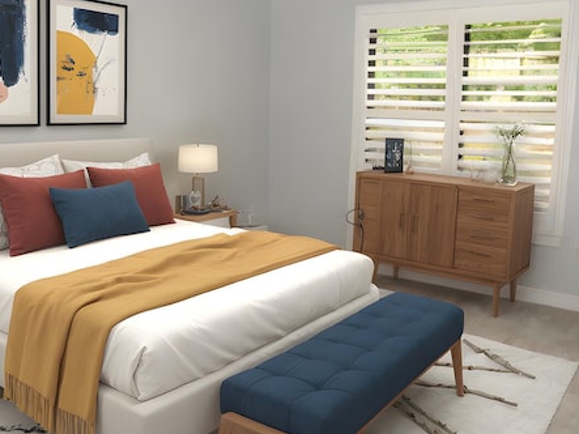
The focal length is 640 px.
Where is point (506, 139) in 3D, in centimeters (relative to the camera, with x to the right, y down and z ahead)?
(162, -58, 472)

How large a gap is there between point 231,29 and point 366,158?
161 cm

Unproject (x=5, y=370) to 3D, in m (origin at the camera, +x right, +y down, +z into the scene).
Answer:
(-1.21, 0.65, 2.80)

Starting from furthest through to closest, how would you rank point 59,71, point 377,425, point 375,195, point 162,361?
1. point 375,195
2. point 59,71
3. point 377,425
4. point 162,361

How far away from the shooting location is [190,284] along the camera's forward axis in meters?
2.89

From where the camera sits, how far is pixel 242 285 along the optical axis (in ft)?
9.75

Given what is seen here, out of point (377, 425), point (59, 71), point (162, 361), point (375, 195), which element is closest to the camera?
point (162, 361)

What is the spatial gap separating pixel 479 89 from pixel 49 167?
3.13m

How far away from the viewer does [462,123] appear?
4.96 m

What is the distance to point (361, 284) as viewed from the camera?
3.52 m

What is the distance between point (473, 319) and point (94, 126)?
9.73ft

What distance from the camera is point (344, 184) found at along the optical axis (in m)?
5.67

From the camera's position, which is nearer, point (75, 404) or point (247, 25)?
point (75, 404)

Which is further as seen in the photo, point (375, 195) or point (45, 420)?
point (375, 195)

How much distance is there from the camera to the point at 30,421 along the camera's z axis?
9.80ft

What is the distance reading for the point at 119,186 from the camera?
3.88 metres

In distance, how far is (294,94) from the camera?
5.85 m

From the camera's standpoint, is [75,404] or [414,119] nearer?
[75,404]

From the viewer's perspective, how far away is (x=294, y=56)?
579cm

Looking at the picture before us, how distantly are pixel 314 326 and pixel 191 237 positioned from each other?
44.7 inches

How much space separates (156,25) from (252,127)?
1.40m

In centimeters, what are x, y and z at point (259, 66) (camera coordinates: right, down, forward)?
(-27, -138, 582)

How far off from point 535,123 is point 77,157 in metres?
3.23
